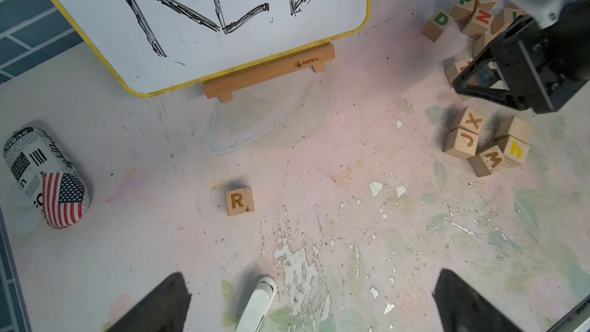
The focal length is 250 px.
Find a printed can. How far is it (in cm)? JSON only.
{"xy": [46, 178], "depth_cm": 34.4}
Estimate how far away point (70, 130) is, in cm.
39.8
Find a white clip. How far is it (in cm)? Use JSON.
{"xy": [256, 307], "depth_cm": 29.7}
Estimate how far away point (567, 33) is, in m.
0.185
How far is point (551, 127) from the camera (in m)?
0.382
